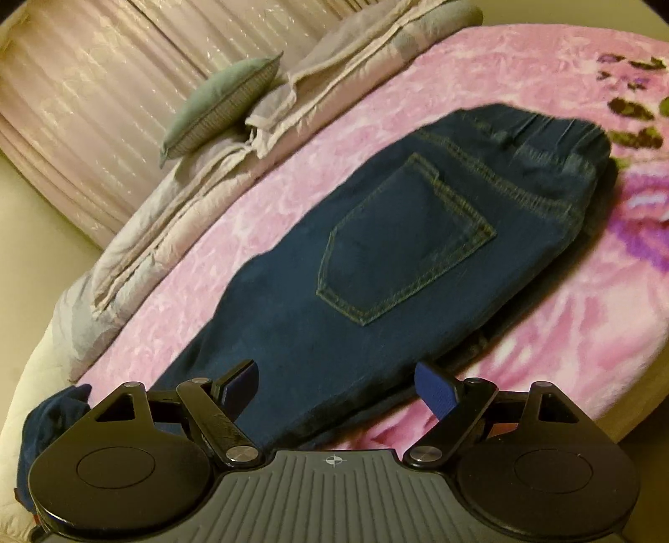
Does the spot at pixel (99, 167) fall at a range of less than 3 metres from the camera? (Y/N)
Y
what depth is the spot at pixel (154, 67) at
1.215 metres
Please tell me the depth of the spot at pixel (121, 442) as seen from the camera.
0.052 metres
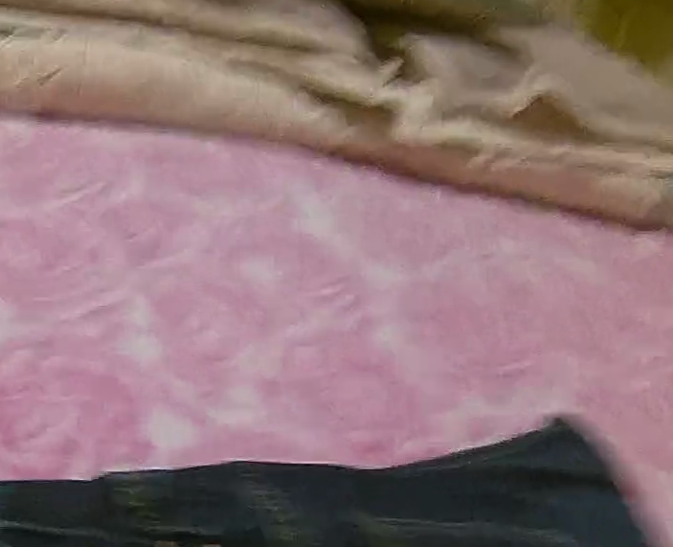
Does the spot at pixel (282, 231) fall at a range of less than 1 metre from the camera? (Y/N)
Y
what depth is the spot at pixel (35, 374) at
0.312 metres
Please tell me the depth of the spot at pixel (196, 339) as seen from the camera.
0.381 metres
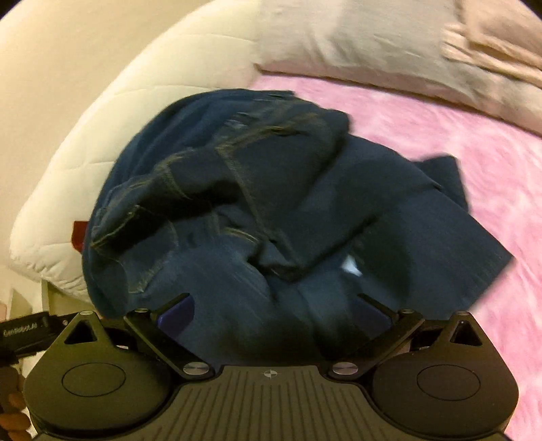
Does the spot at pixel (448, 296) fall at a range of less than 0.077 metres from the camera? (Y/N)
N
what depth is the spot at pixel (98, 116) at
0.407 metres
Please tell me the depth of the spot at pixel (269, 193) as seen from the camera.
0.251 metres
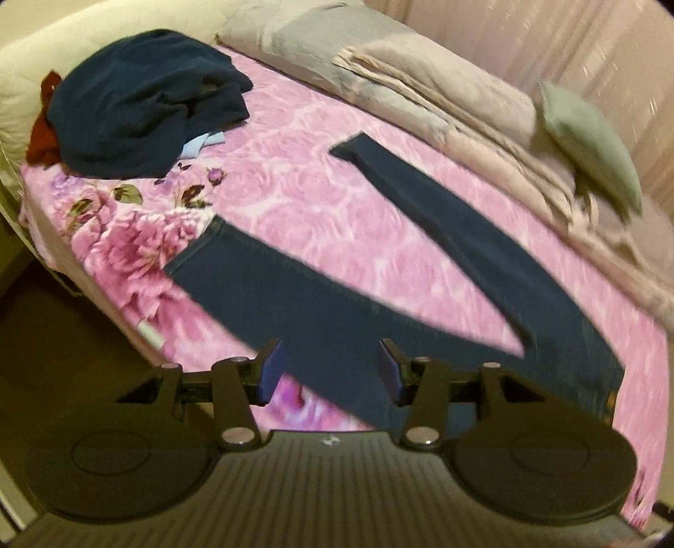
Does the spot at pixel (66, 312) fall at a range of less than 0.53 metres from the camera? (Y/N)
N
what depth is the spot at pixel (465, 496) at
0.042 metres
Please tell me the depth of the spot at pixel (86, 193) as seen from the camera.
0.434 metres
